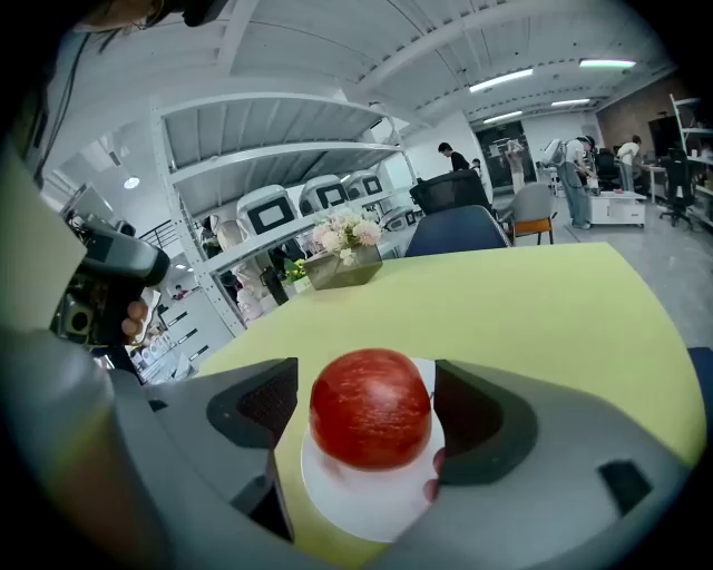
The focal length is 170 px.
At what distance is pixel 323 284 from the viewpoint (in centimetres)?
49.5

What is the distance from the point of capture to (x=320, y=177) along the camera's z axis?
102.9cm

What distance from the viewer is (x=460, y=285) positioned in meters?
0.26

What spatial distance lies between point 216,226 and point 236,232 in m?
0.18

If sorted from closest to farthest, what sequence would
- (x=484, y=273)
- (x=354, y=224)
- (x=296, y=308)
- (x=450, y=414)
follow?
(x=450, y=414), (x=484, y=273), (x=354, y=224), (x=296, y=308)

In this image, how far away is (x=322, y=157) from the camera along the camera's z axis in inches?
41.73

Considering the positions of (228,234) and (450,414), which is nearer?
(450,414)

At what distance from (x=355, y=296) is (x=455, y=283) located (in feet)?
0.68

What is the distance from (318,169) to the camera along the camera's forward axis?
1.27m

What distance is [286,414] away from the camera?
0.231ft

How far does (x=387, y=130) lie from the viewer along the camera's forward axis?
3435mm

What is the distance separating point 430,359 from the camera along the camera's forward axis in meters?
0.16

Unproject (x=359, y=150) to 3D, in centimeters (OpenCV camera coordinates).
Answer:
(-1.5, -106.6, 118.5)

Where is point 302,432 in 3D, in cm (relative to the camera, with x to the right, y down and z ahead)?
(-6.0, 15.6, 13.1)

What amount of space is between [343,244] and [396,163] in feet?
18.23

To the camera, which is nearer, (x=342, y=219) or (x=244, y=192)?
(x=342, y=219)

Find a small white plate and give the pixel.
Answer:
(360, 504)

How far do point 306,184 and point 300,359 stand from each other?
1108 millimetres

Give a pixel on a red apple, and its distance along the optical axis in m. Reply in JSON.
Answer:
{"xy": [369, 423], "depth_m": 0.055}

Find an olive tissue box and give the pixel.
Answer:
[345,267]
